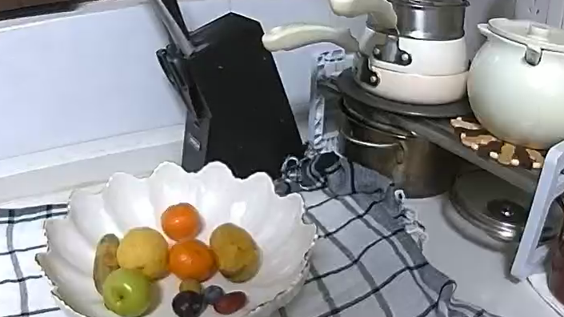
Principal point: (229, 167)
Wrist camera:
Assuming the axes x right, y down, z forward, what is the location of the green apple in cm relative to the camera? (-10.3, 10.4, 44.9)
